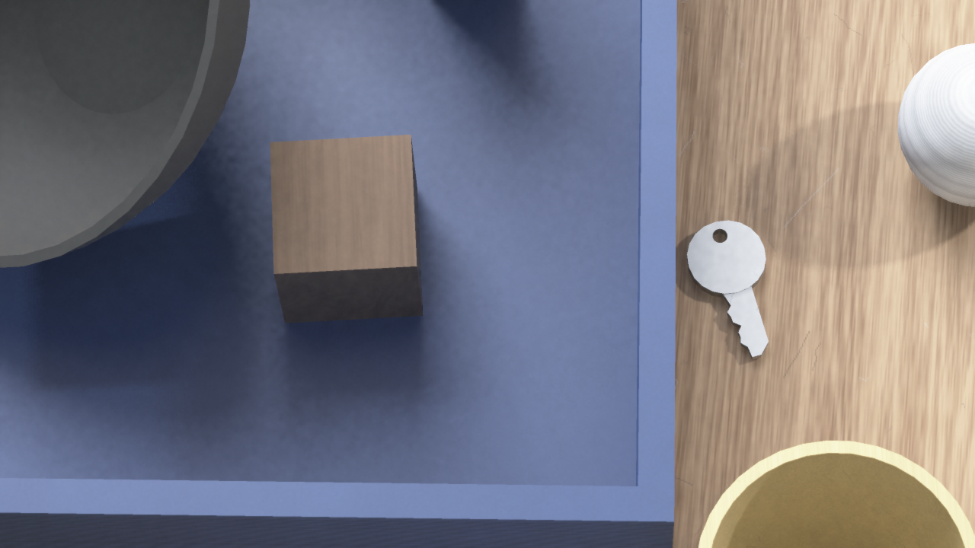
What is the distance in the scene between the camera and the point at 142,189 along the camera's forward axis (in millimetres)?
939

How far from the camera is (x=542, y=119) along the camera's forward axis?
39.94 inches

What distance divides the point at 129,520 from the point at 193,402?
0.280 feet

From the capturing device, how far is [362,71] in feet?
3.35

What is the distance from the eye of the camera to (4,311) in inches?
39.34

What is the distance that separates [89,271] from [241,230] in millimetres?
41

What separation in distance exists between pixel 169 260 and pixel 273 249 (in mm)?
49

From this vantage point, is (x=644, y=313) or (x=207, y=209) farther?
(x=207, y=209)

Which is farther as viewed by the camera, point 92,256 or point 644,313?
point 92,256

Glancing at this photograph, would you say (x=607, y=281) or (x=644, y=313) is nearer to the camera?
(x=644, y=313)

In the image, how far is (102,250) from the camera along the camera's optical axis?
39.55 inches

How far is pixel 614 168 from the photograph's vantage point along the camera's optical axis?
3.310 feet

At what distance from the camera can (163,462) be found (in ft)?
3.23

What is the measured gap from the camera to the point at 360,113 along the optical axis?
1017 mm

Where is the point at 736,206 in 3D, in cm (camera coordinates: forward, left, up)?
(100.7, -6.6, 1.8)

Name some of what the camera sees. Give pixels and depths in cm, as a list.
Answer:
- key (732,276): 99.7 cm

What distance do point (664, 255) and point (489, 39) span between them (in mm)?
124

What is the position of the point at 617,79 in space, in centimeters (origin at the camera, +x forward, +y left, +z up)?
(101.8, -3.5, 5.2)
